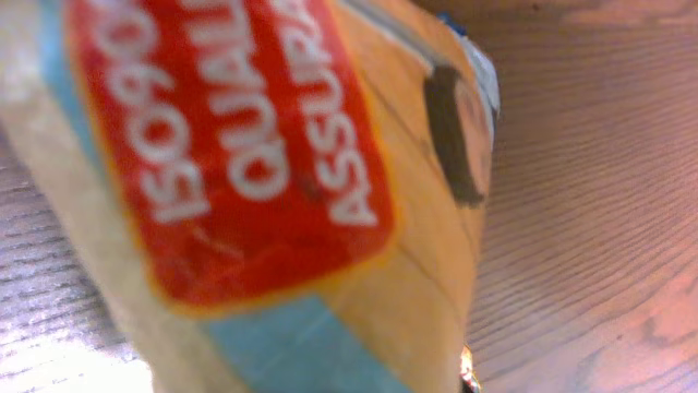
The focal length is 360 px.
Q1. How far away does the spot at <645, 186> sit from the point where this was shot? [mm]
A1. 202

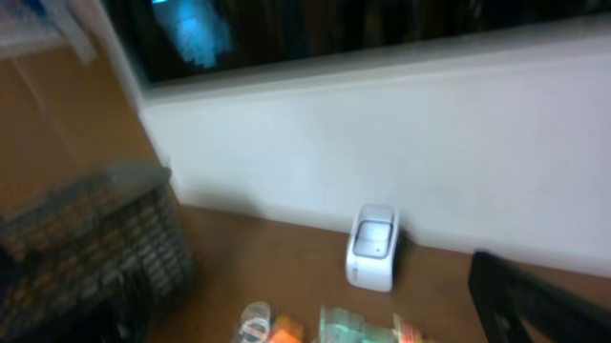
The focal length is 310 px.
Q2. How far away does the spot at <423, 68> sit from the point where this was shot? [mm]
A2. 493

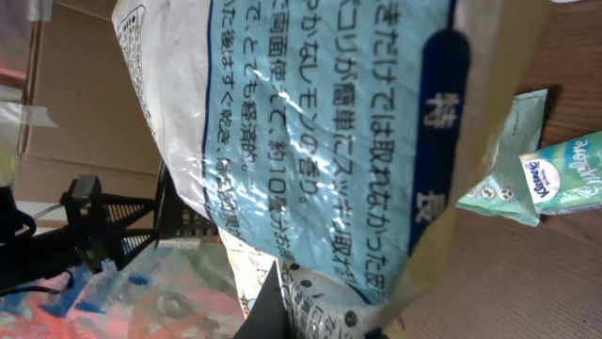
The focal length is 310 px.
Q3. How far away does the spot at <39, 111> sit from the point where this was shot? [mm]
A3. 765

